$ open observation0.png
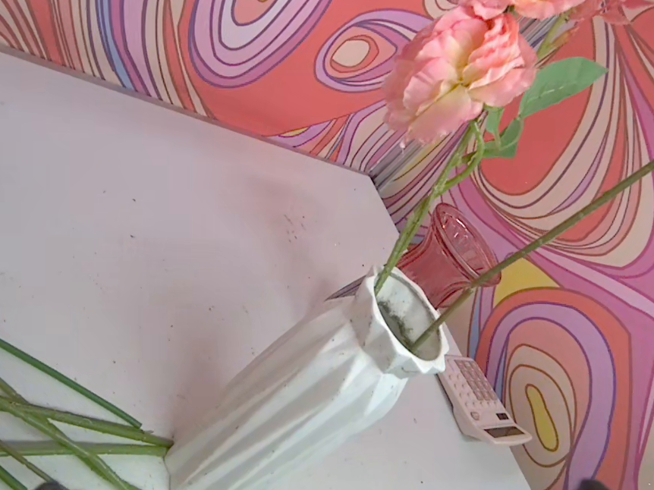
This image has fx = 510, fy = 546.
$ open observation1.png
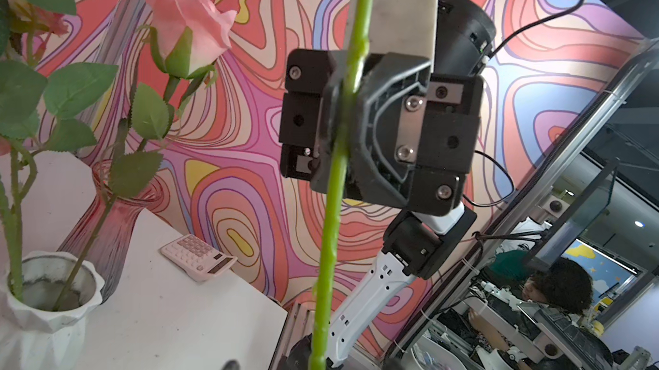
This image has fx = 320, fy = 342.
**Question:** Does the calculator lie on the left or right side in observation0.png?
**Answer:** right

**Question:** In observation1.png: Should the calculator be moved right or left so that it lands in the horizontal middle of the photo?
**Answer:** right

